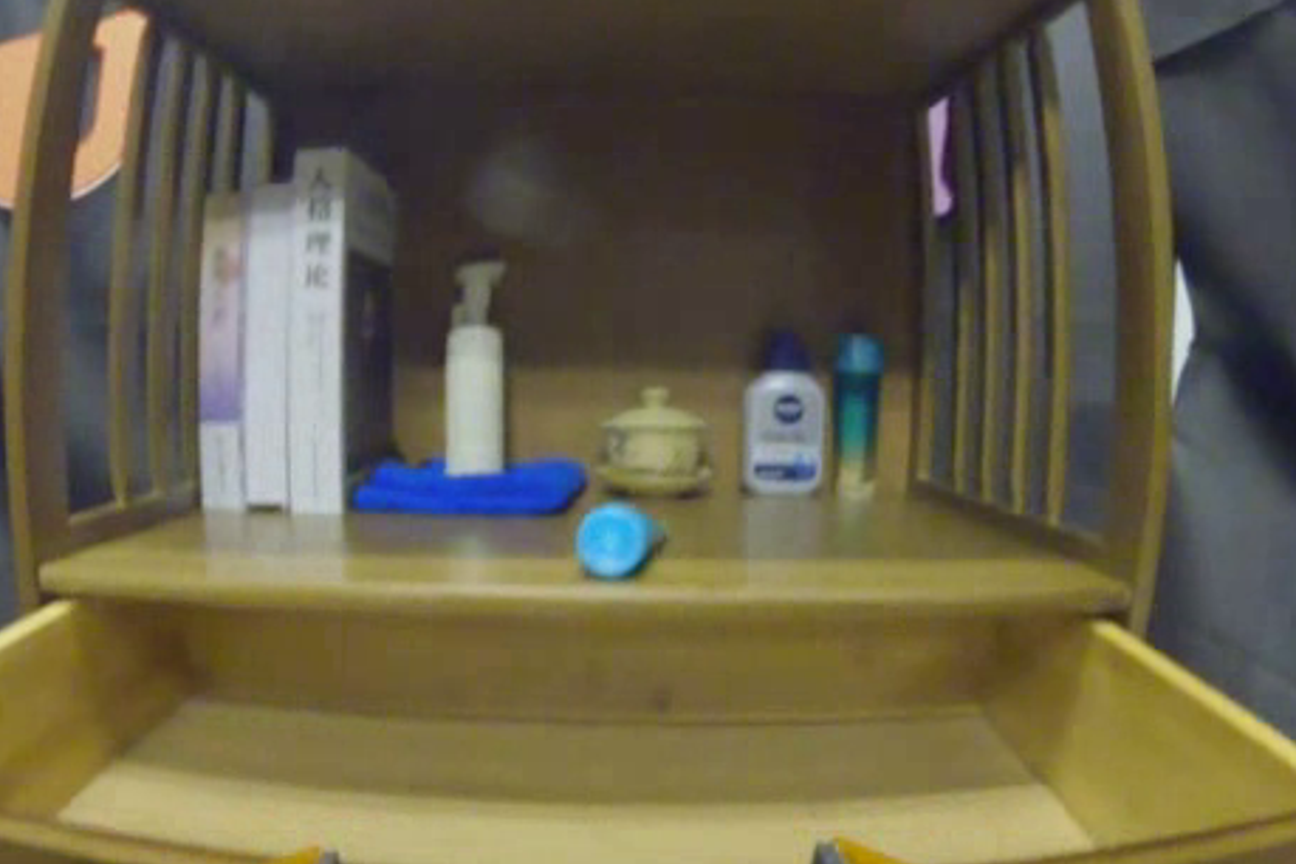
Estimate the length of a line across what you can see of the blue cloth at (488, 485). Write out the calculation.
Actual span ≈ 15.1 cm
Endpoints: (360, 485), (585, 485)
Span in pixels = 585 - 360 = 225 px
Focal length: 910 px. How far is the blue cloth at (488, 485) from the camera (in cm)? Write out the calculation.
Distance = focal length × actual span / span in pixels = 910 × 15.1 / 225 = 61.1 cm
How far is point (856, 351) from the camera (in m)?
0.69
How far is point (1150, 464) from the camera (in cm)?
36.7
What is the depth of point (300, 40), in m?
0.53
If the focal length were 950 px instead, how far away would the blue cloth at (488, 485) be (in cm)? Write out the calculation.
Distance = focal length × actual span / span in pixels = 950 × 15.1 / 225 = 63.8 cm
